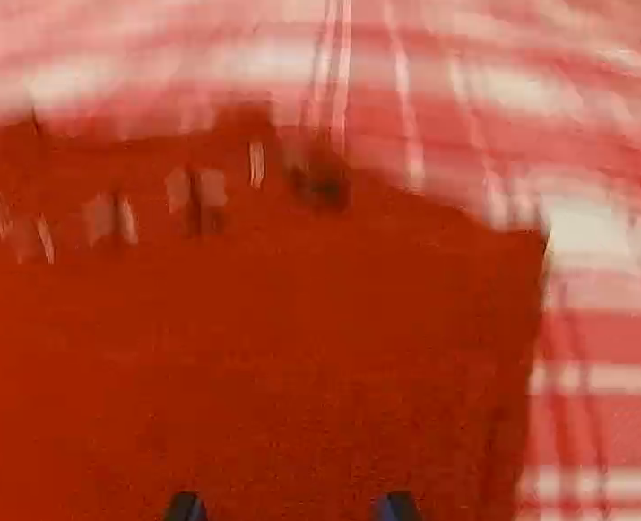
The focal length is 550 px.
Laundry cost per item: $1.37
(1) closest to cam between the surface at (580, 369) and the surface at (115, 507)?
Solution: the surface at (115, 507)
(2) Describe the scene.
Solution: A large, plain deep red item, possibly fabric, lies on a plaid cloth, with a row of small pale and dark marks near its upper edge. The view is somewhat blurry, and two dark gripper tips show at the bottom.
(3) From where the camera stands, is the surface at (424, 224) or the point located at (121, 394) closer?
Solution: the point located at (121, 394)
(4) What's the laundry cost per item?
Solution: $1.37
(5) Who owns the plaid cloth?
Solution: The photo doesn't show who owns it, so I can't tell.
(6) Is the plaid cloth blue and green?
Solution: No, it's red, pink and white.
